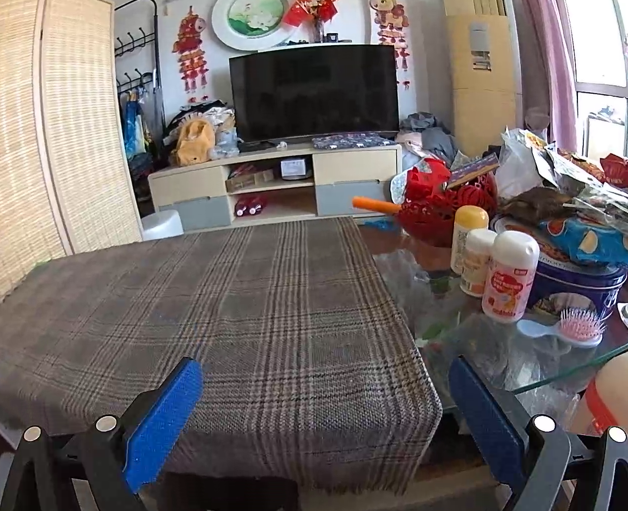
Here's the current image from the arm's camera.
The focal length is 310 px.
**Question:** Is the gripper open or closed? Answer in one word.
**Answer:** Open

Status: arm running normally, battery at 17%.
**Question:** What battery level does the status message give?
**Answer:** 17%

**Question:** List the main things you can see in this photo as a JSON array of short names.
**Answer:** ["television", "TV cabinet", "plaid cloth", "folding screen", "coat rack", "red basket", "plastic bottles", "hairbrush", "blue tin", "glass table", "cardboard box", "curtain", "red hanging decorations", "backpack"]

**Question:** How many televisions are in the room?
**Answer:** There is one television.

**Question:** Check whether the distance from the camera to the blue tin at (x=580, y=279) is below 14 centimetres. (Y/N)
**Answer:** N

